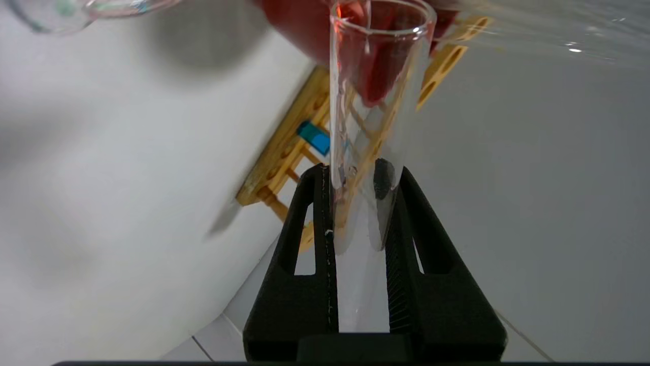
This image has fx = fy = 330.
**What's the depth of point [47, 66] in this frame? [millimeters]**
Around 126 millimeters.

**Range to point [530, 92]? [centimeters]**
Somewhere near 40.7 centimeters.

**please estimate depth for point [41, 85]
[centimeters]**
Roughly 12.9 centimeters.

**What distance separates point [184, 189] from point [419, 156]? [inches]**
About 12.9 inches, straight-line.

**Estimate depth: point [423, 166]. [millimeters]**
The camera is 473 millimeters from point [423, 166].

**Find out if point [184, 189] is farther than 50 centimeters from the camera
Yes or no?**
no

